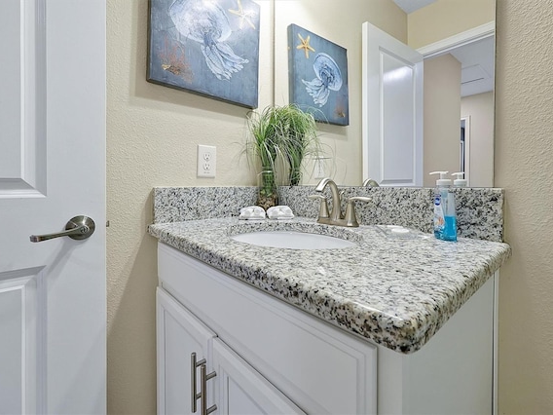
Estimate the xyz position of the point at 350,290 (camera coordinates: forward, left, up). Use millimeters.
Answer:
(377, -94, -107)

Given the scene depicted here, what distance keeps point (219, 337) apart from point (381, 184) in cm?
67

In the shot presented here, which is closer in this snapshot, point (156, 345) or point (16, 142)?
point (16, 142)

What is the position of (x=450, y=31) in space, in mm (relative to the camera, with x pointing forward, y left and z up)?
(793, -463, 469)

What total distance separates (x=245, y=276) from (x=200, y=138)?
74cm

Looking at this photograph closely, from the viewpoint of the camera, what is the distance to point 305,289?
395 millimetres

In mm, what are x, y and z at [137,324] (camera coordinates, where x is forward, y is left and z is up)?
(996, 477, -403)

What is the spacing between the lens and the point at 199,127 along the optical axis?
1.10m

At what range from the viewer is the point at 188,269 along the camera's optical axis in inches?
29.5

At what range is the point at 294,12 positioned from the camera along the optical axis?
4.27ft

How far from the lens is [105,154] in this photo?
32.3 inches

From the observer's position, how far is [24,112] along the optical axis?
2.26 ft

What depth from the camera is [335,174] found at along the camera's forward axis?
115 centimetres

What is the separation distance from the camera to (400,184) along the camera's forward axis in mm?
896

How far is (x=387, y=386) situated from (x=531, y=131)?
626 millimetres

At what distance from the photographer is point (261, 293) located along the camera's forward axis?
0.50 meters

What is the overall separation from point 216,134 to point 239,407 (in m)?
0.90

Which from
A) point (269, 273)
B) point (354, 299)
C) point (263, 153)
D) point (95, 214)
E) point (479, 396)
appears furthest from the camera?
point (263, 153)

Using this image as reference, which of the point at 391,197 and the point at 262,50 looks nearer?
the point at 391,197

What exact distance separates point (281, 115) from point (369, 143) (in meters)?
0.39

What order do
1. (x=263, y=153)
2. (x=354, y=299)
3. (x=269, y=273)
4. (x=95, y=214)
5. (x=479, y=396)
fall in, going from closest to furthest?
(x=354, y=299), (x=269, y=273), (x=479, y=396), (x=95, y=214), (x=263, y=153)

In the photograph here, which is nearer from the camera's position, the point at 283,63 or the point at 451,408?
the point at 451,408

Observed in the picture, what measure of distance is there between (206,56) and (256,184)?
53 centimetres
